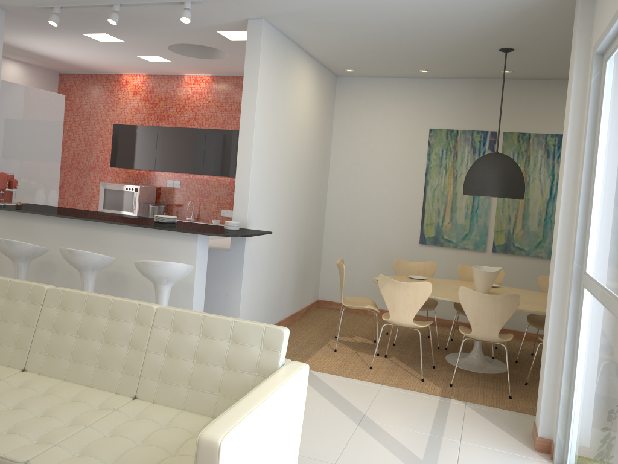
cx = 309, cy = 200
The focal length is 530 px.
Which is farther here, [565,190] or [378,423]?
[378,423]

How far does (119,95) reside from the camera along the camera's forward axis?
28.0ft

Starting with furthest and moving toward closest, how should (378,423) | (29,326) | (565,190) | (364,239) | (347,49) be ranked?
1. (364,239)
2. (347,49)
3. (378,423)
4. (565,190)
5. (29,326)

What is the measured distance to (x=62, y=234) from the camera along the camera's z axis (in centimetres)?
499

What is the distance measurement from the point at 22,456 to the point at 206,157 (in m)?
5.64

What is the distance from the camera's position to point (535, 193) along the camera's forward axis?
21.4 ft

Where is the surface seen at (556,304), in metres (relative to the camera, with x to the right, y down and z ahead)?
(1.67, 0.70, 3.60)

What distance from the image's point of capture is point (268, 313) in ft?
18.9

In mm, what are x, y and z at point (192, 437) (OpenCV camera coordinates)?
(-551, 1123, 2532)

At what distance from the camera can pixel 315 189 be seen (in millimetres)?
6912

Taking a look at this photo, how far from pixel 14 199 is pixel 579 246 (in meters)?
5.65

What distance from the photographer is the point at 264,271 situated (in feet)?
18.2

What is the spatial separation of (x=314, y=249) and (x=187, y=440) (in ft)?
15.3

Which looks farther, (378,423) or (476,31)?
(476,31)

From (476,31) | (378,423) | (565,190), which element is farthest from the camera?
(476,31)

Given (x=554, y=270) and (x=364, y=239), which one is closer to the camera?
(x=554, y=270)

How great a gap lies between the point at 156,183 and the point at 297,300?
319 centimetres

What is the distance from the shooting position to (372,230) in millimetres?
7193

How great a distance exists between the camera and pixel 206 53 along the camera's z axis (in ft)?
22.9

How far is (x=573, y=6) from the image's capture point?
4082 millimetres

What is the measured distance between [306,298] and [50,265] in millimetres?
3149

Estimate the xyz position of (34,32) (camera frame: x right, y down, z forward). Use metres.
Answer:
(-3.23, -1.98, 6.30)

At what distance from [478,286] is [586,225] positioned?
2.11 meters
